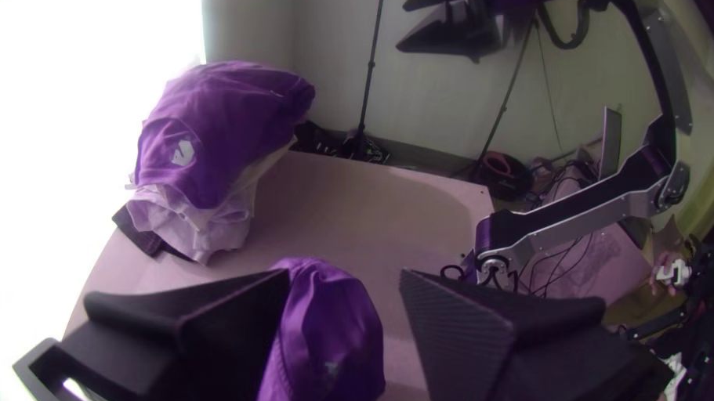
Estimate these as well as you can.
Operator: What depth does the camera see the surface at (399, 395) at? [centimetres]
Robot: Around 27.5 cm.
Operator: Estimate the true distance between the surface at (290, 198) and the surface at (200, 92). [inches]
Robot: I'd say 9.7 in.
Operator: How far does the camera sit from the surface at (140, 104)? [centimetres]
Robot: I'd estimate 49.5 cm.
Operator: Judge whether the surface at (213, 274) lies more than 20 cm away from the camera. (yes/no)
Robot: yes
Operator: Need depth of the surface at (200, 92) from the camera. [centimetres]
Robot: I'd estimate 30.3 cm.
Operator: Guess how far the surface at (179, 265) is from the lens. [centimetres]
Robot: It's 35.4 cm away.
